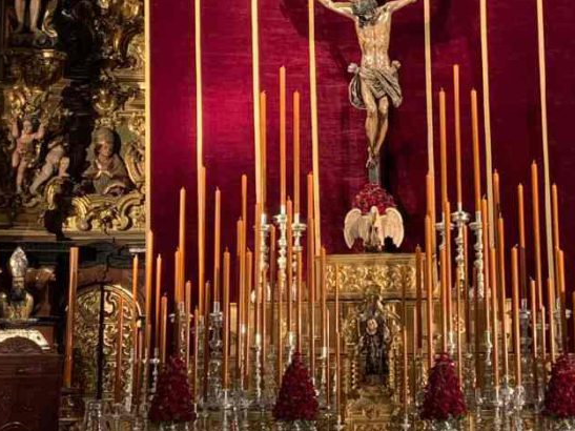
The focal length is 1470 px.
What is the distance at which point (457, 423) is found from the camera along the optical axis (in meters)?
9.96

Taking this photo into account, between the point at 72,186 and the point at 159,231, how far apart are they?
1480mm

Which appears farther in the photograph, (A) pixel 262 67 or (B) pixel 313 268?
(A) pixel 262 67

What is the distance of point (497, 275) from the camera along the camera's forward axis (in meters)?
11.4

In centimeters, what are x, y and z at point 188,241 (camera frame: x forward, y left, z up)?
(1358, 91, -24)

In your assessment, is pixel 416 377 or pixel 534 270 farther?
pixel 534 270

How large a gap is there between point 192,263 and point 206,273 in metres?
0.25

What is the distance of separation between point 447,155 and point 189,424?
5.00 m

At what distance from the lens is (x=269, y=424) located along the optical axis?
10.3 meters

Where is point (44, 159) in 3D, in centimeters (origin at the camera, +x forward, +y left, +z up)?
(1460, 238, 56)

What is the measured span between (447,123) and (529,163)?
0.87m

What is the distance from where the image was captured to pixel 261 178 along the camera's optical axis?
12742 millimetres

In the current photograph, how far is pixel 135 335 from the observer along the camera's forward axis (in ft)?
37.0

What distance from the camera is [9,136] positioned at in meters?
14.4

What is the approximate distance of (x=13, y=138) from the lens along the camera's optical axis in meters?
14.4

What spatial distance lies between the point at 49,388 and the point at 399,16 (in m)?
4.83

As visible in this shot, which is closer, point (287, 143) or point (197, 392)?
point (197, 392)

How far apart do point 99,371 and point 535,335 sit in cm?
510

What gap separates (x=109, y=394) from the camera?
42.4 ft

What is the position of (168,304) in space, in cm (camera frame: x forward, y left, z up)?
(1349, 108, -81)

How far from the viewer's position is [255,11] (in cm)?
1410
